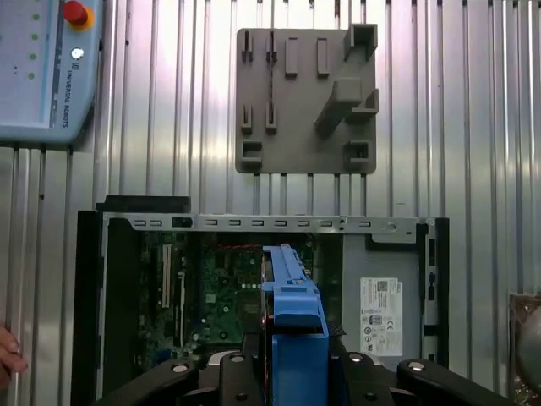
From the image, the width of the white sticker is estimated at 43 millimetres.
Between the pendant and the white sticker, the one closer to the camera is the white sticker.
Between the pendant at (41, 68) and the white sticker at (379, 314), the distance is 544 millimetres.
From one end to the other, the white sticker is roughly 78 millimetres.
